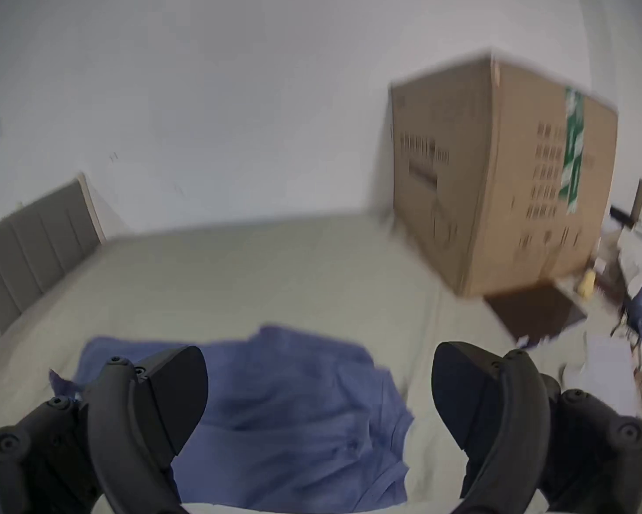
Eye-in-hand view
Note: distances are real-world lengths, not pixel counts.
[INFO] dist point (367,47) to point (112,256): 134.8 cm.
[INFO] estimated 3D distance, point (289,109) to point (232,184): 38.2 cm.
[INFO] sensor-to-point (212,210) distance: 101.0 cm.
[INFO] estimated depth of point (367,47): 69.9 cm.
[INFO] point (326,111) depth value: 83.3 cm.
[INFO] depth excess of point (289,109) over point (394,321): 33.5 cm.
